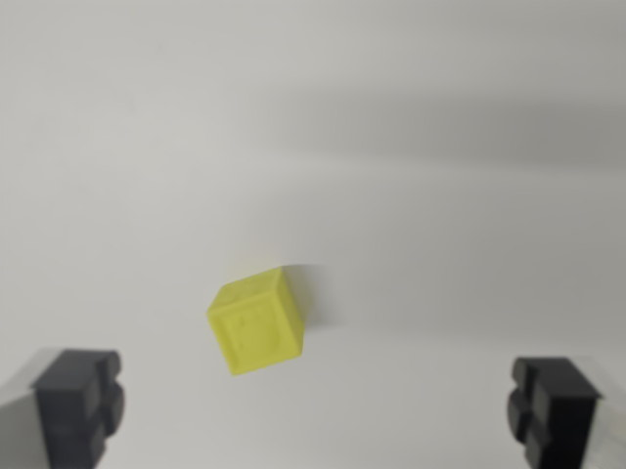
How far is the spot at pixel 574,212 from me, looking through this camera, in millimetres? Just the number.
384
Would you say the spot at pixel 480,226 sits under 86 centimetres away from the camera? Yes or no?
Yes.
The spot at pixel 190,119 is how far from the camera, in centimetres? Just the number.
37.4
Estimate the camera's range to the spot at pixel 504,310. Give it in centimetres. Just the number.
40.5
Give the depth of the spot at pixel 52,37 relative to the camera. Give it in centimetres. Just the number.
36.2
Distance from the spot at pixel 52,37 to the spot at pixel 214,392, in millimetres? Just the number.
306
